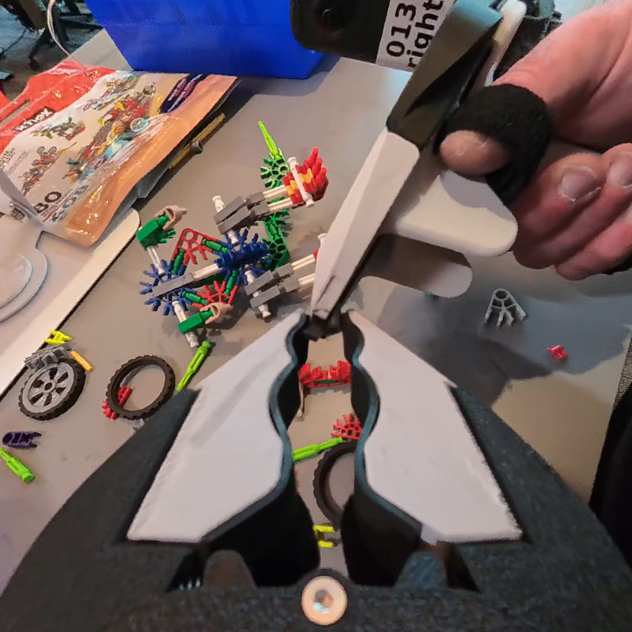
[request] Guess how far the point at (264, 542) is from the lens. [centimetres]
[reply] 6.7 centimetres
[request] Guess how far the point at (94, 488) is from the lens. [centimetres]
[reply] 6.9 centimetres
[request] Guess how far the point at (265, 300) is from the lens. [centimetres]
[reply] 26.1 centimetres
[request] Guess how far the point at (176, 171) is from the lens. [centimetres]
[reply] 39.7 centimetres
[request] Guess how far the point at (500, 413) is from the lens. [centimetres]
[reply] 20.0 centimetres
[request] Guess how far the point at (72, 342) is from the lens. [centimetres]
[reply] 30.0 centimetres
